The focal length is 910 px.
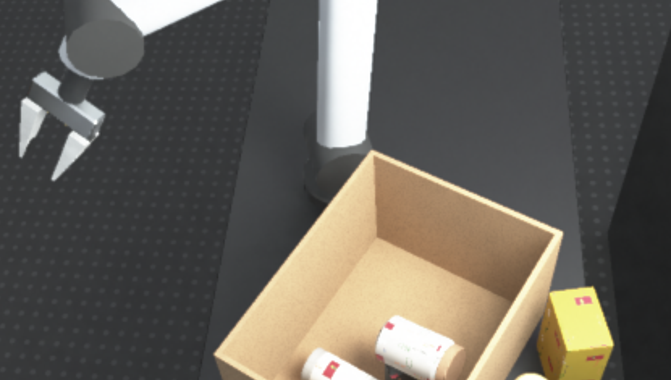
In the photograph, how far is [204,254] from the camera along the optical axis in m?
2.69

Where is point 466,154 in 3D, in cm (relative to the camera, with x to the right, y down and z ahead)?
(23.1, -6.3, 164.2)

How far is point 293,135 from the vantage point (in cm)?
169.5

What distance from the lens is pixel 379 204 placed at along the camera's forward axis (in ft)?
4.79

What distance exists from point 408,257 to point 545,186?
0.28 metres

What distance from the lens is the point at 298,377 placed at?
1.39m

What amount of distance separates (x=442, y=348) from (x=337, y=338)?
22.4 centimetres

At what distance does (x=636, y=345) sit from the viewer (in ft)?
7.43

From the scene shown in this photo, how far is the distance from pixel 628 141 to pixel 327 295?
170.2 cm

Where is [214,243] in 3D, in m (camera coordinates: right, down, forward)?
(-0.365, 0.161, 2.712)

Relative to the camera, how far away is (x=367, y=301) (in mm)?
1466

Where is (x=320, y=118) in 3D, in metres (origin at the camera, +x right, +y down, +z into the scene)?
(-0.024, -0.113, 1.451)

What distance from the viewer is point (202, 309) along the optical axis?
2574 millimetres

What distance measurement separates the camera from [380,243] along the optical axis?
5.028ft

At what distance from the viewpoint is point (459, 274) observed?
58.19 inches
